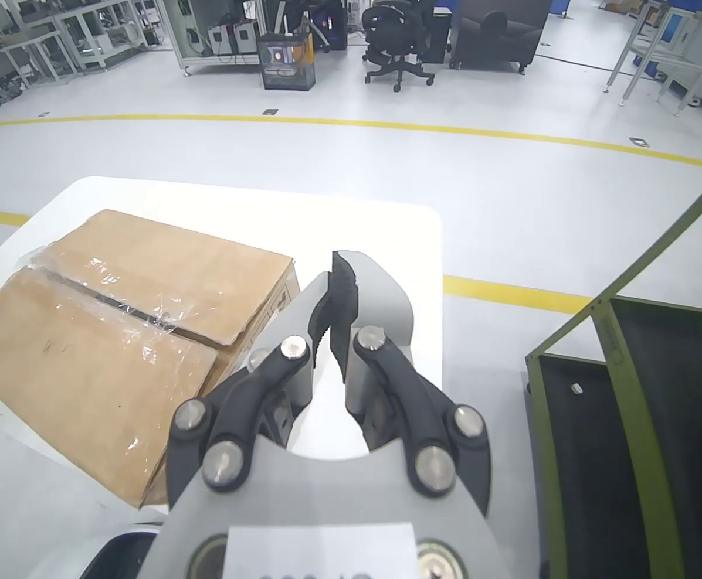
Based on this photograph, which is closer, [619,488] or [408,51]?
[619,488]

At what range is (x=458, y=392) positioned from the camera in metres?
0.970

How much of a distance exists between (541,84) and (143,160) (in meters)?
3.700

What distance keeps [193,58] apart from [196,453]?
4.125m

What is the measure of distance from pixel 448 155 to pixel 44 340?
209.4 cm

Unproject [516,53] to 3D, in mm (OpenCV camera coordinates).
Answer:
(1694, -2388, 2638)

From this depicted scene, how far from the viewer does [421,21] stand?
2171 mm

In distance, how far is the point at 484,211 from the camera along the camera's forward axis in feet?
4.982

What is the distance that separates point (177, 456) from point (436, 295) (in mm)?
447

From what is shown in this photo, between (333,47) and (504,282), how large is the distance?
3.639 meters

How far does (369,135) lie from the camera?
2010 millimetres

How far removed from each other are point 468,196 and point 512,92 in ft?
5.989

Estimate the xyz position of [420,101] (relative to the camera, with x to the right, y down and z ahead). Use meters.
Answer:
(0.608, -1.654, 2.374)

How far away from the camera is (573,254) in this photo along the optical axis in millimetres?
1348

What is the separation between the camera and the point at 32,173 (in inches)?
72.05

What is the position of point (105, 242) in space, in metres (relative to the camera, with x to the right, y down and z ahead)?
(-0.312, -0.058, 0.327)

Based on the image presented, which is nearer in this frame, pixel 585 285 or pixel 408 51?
pixel 585 285

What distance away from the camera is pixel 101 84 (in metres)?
2.894

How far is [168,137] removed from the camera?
6.767 ft

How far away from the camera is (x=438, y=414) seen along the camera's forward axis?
70mm

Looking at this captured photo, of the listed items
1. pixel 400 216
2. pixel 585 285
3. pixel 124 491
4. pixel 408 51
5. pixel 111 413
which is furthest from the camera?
pixel 408 51

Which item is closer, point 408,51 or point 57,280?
point 57,280

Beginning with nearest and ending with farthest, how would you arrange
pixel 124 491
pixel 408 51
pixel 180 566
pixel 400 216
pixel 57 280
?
pixel 180 566 < pixel 124 491 < pixel 57 280 < pixel 400 216 < pixel 408 51
